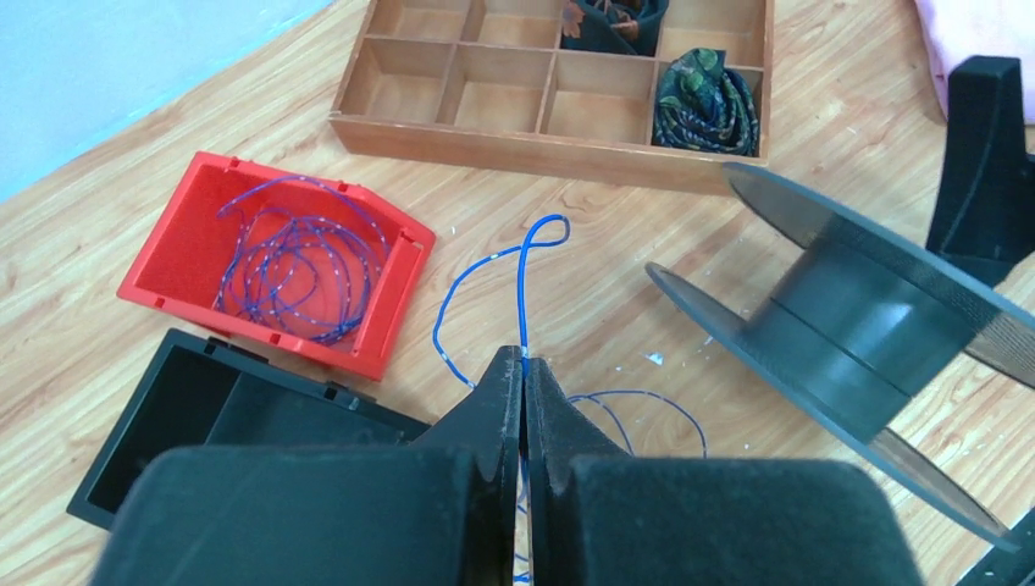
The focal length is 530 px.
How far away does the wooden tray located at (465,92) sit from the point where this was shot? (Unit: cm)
48.1 centimetres
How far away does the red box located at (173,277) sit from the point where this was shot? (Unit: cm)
38.5 centimetres
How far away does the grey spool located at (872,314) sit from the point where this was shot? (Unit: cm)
21.2 centimetres
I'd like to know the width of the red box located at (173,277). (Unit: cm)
11.7 centimetres
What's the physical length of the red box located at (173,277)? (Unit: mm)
185 millimetres
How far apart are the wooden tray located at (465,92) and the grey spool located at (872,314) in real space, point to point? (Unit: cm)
38.6 centimetres
